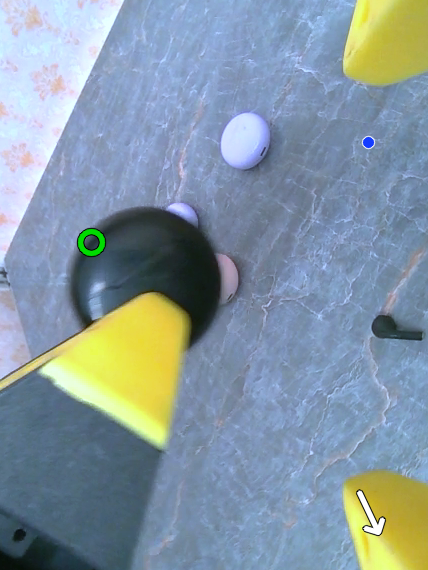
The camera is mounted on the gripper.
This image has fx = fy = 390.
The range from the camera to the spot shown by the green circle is 12 centimeters.
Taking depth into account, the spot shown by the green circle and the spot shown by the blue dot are 24 centimeters apart.
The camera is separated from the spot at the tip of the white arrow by 7 centimeters.
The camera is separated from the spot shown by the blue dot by 29 centimeters.
